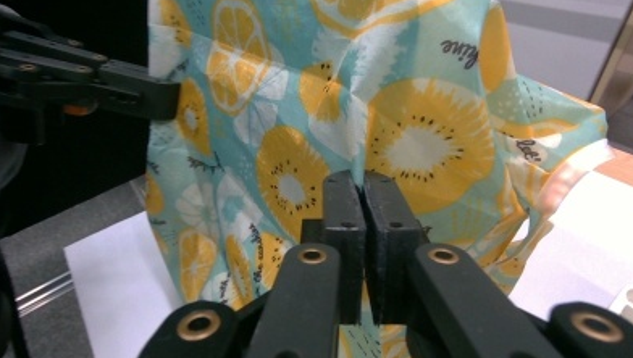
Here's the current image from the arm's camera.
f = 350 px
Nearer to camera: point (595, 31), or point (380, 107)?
Point (380, 107).
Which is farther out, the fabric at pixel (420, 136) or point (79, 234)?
Point (79, 234).
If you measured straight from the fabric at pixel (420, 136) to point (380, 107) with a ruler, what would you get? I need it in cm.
1.7 cm.
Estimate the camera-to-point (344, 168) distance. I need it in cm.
12.8 cm.
